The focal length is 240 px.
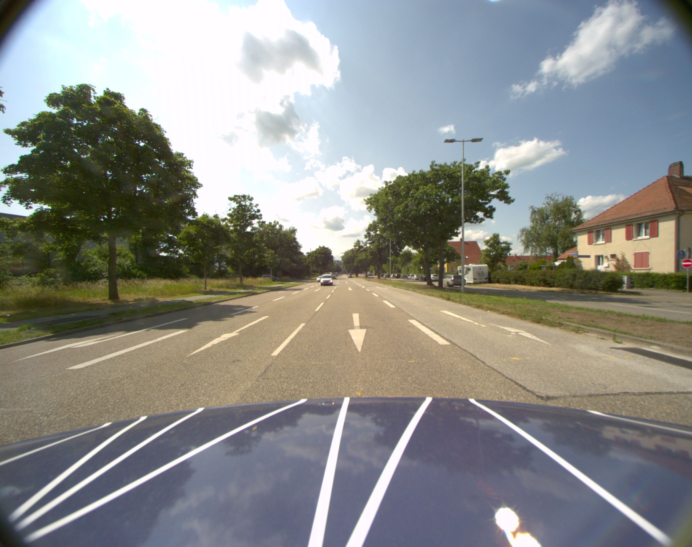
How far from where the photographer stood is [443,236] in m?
19.2

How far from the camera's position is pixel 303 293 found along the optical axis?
2331 centimetres

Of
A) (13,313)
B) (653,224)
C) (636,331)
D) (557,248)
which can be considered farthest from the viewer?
(557,248)

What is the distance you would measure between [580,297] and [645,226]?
44.5 ft

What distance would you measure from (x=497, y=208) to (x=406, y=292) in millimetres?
9296

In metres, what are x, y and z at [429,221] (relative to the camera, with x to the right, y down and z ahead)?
(6.23, -4.13, 18.38)

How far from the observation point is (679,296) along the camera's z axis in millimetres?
16363

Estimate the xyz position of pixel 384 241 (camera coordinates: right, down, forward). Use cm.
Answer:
(845, -778, 5471)

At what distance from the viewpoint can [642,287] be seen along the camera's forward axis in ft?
63.1

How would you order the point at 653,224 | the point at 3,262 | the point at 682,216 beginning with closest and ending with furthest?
1. the point at 682,216
2. the point at 653,224
3. the point at 3,262

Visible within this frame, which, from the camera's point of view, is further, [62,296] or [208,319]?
[62,296]

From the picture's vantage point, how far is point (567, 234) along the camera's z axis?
115 feet

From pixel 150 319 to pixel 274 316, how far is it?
5135 millimetres

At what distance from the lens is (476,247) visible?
71.4m

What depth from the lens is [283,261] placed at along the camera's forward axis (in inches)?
2440

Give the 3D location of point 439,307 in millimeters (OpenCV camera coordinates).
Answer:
(4424, 1483, 11683)

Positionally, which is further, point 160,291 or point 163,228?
point 160,291

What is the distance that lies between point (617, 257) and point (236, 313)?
34.3 m

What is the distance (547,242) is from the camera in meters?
37.2

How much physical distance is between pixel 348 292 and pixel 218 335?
14.9m

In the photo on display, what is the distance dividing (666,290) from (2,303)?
40.3 meters

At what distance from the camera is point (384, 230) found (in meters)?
25.3

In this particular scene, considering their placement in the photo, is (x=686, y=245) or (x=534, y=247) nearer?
(x=686, y=245)
